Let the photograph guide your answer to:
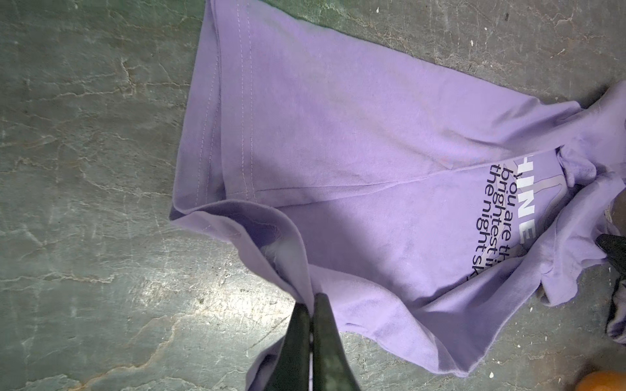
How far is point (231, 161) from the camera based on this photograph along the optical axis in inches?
6.28

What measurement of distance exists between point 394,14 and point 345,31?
5.5 cm

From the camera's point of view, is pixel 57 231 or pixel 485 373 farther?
pixel 485 373

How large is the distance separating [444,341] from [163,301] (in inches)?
9.79

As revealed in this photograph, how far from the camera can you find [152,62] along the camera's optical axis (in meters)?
0.144

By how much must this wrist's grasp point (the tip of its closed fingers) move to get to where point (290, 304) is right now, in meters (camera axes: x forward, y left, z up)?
(0.088, 0.018, -0.040)

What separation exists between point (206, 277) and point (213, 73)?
13.8 centimetres

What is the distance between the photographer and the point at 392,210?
0.205 m

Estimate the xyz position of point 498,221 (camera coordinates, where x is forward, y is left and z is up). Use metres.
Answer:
(0.254, -0.217, -0.037)

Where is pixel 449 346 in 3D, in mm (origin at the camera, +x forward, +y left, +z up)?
(212, -133, -145)

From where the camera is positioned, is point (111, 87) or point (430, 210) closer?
point (111, 87)

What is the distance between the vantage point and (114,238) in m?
0.142

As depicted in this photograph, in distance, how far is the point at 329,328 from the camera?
0.231ft

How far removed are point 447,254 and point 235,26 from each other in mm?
273

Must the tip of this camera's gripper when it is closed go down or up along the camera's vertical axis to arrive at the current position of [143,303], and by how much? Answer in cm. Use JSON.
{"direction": "down", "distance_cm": 2.3}

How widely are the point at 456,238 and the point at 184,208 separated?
259 mm

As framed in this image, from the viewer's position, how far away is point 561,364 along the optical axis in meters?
0.318

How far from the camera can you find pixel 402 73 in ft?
0.665

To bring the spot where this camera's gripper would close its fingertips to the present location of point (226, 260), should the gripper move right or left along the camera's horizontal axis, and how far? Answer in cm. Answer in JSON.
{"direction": "left", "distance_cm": 6.4}

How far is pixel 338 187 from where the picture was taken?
18.6 cm

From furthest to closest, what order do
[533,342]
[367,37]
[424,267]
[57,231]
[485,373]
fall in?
[533,342] → [485,373] → [424,267] → [367,37] → [57,231]

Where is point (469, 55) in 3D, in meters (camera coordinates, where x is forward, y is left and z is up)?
(0.233, -0.168, 0.131)

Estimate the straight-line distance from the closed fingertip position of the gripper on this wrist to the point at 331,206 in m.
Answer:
0.100

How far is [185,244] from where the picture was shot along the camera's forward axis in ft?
0.509

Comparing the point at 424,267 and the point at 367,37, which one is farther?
the point at 424,267

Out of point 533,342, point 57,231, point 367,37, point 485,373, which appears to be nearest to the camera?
point 57,231

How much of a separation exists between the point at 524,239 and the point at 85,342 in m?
0.427
